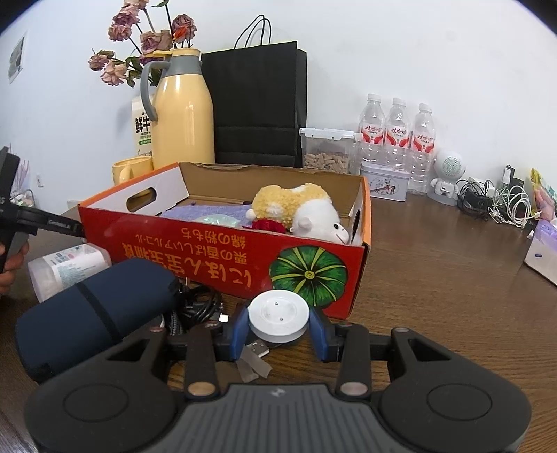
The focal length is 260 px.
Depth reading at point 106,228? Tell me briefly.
It's about 24.1 cm away.
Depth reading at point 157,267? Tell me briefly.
It's about 19.3 cm away.
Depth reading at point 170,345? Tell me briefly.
It's about 8.4 cm away.
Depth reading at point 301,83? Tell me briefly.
It's about 49.1 cm away.
